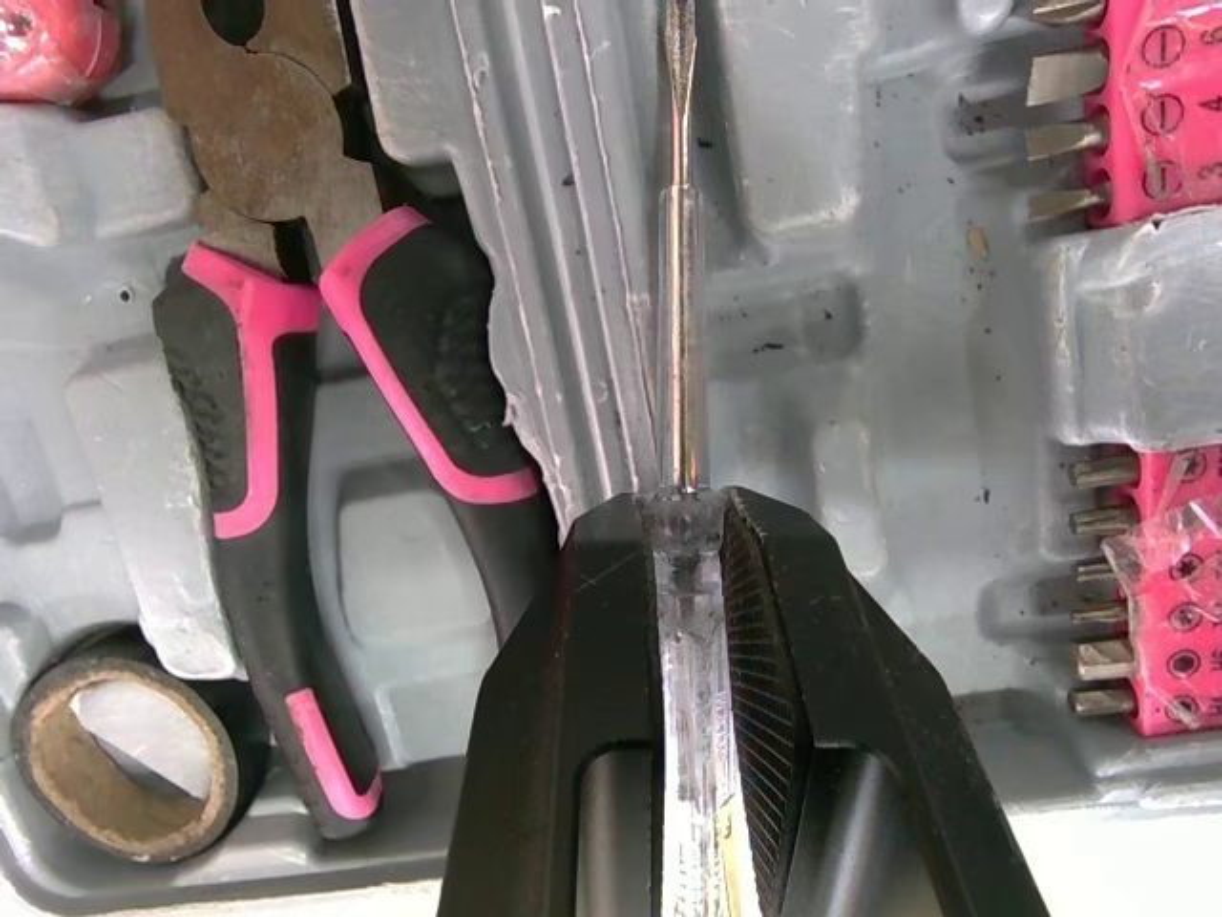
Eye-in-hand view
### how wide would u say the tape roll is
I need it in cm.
4.3 cm

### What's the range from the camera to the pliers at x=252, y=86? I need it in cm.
10.0 cm

